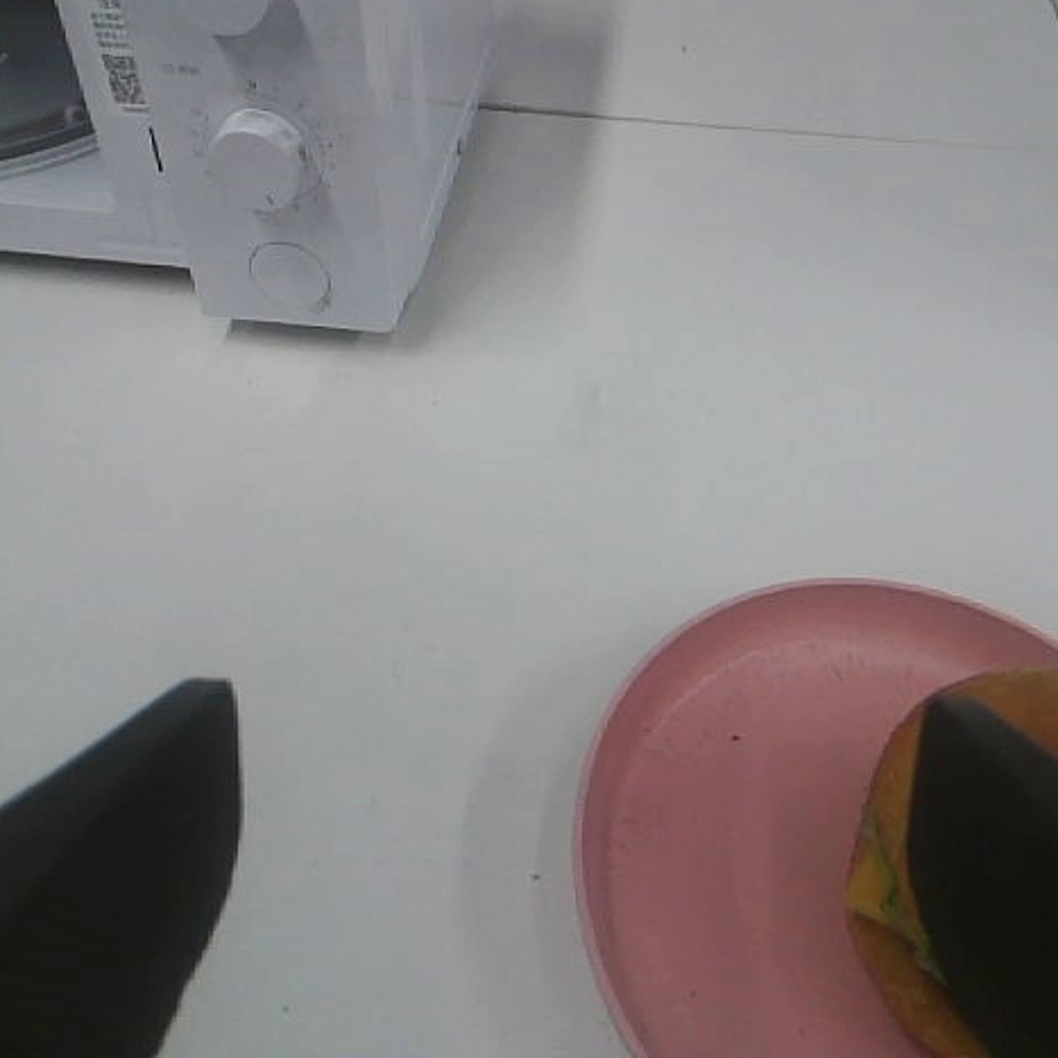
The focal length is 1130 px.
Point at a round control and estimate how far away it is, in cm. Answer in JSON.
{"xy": [254, 152], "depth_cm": 45.0}
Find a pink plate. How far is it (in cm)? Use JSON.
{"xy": [737, 746], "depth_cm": 39.3}
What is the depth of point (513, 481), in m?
0.488
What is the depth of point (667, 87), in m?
0.729
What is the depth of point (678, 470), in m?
0.495
